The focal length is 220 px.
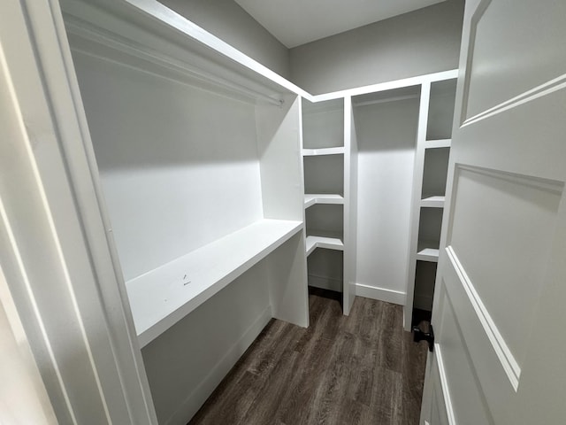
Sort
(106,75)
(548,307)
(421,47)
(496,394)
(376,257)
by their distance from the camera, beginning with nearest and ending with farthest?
1. (548,307)
2. (496,394)
3. (106,75)
4. (421,47)
5. (376,257)

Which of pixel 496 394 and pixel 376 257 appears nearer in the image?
pixel 496 394

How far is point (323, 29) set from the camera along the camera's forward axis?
1.70 metres

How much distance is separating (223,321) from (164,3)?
5.62ft

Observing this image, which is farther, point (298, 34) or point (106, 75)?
point (298, 34)

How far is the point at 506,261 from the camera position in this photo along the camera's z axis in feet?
1.27

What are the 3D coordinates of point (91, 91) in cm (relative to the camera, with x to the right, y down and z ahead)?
(-65, -41, 74)

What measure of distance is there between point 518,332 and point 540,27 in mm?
448

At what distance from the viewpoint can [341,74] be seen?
71.7 inches

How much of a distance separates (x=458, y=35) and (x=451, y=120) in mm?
533

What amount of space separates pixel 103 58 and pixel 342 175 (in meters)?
1.73

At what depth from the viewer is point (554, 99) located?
0.27 meters

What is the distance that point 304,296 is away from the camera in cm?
177

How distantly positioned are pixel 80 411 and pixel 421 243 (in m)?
2.08

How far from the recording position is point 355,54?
5.72 ft

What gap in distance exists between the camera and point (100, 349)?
1.17 feet

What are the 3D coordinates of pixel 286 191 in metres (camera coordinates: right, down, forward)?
(0.02, -0.15, 1.60)

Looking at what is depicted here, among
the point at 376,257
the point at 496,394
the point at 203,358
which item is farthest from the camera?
the point at 376,257

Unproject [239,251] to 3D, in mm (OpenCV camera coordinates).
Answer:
(-229, 201, 1146)

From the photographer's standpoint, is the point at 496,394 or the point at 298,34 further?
the point at 298,34

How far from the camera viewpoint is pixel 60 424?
1.06 ft

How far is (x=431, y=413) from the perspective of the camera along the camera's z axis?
0.80m

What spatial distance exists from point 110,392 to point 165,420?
1083mm
